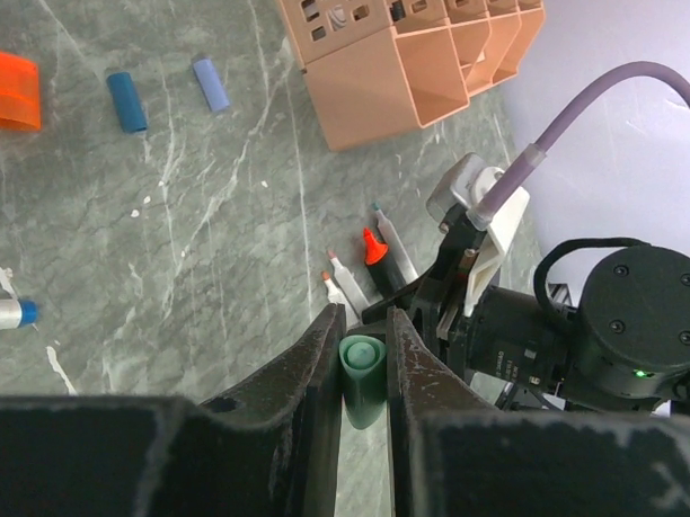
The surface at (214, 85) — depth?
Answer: 31.0 centimetres
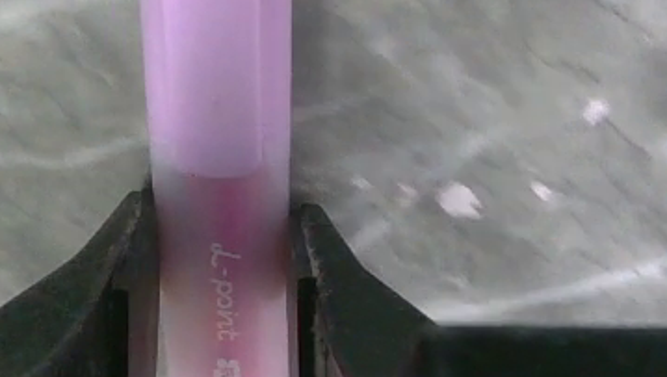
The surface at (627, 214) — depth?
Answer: 15.6 centimetres
